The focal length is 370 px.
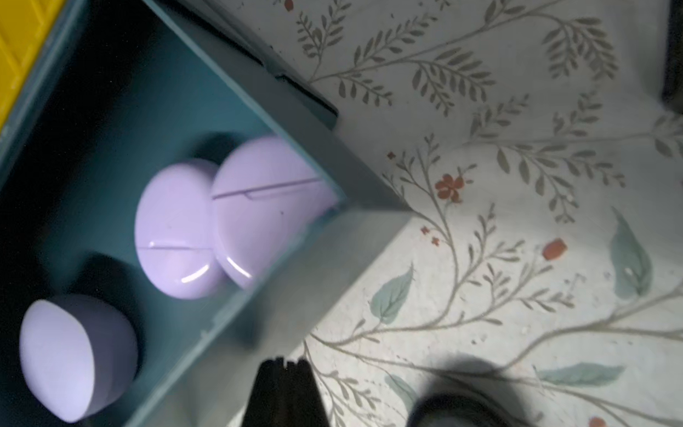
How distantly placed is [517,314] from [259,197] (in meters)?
0.131

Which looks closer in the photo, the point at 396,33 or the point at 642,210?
the point at 642,210

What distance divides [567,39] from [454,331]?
0.436 feet

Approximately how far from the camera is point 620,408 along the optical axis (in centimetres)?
16.6

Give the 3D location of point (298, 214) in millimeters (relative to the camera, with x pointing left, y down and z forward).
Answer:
(13, 0, 102)

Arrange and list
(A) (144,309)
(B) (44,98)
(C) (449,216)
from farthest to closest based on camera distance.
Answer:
(C) (449,216) > (A) (144,309) > (B) (44,98)

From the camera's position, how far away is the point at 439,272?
0.192 m

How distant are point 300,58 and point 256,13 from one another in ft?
0.170

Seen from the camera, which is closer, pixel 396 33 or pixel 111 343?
pixel 111 343

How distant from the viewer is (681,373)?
15.9 cm

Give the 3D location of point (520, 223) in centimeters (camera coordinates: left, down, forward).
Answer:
(-7.8, 0.3, 17.9)

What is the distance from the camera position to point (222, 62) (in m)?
0.085

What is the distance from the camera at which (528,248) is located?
17.8cm

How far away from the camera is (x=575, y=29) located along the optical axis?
0.171 m

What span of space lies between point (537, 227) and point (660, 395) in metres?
0.066

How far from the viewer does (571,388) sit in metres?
0.172

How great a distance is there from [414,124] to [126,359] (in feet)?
0.560

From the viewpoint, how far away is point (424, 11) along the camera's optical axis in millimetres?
196

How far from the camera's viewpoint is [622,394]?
6.53 inches

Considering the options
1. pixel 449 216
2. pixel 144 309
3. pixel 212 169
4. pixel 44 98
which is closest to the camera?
pixel 44 98

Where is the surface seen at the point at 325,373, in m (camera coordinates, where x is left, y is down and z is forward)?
(0.011, 0.080, 0.214)

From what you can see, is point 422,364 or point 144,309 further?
point 422,364

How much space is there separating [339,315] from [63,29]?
176 millimetres
